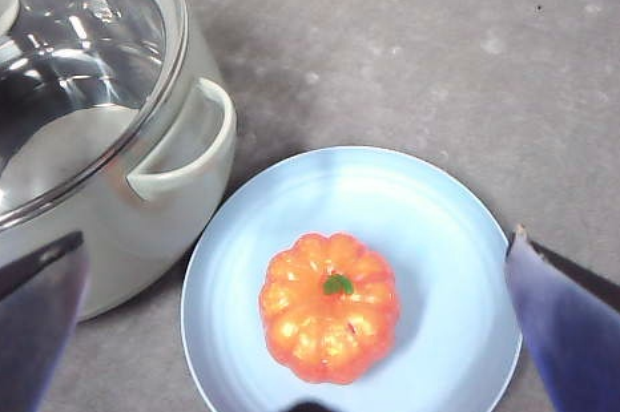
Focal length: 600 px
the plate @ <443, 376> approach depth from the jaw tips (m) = 0.150
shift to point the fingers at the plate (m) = 0.081 to the right; 0.178 down
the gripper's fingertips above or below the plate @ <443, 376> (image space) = above
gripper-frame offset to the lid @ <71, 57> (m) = 0.168 to the left; 0.037 down; 0.320 forward
